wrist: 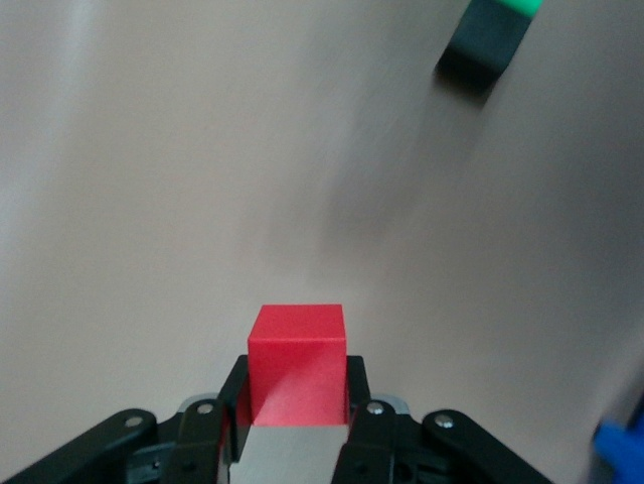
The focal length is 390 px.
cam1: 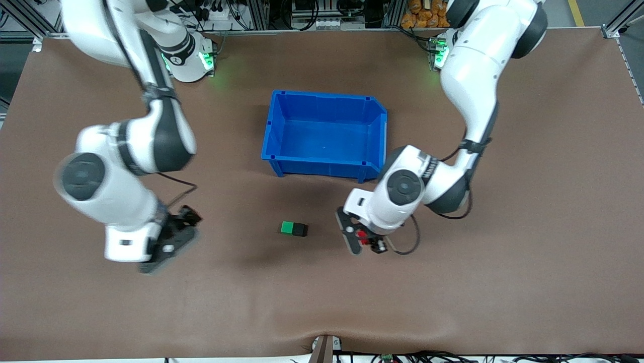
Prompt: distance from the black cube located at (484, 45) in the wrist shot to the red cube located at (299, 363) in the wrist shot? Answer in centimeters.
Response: About 20.6 centimeters, straight-line.

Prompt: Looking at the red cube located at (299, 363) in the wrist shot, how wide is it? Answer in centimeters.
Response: The red cube located at (299, 363) in the wrist shot: about 3.5 centimeters.

